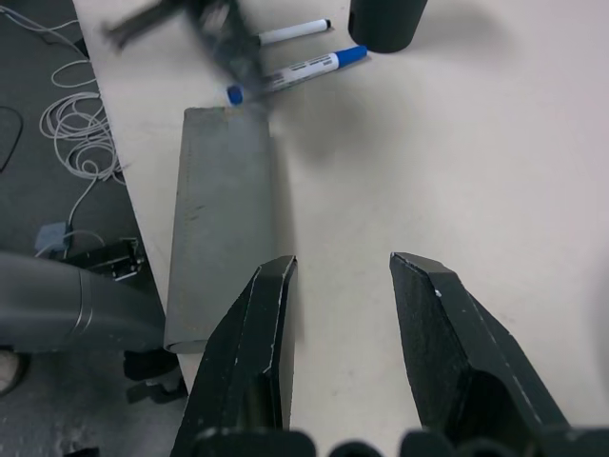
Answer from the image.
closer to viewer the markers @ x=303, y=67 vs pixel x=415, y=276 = Pixel x=415, y=276.
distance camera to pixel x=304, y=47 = 11.7 inches.
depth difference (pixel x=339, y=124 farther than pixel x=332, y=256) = 1.8 inches.
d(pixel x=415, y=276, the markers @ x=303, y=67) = 8.8 inches.
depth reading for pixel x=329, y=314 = 7.6 inches.
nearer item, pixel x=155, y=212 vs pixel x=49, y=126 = Pixel x=155, y=212.
